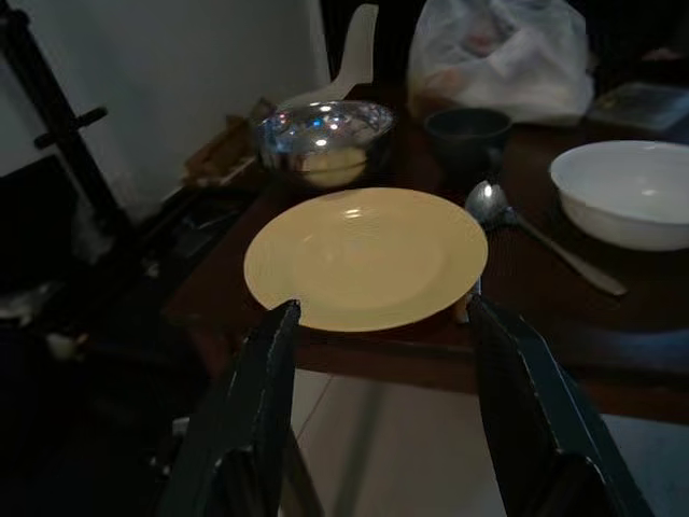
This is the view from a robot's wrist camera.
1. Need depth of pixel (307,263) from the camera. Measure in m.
Approximately 0.379 m.
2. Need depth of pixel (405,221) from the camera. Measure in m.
Approximately 0.411 m.
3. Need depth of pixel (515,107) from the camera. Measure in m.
Approximately 0.571 m.
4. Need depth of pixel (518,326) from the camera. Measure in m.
Approximately 0.089 m.
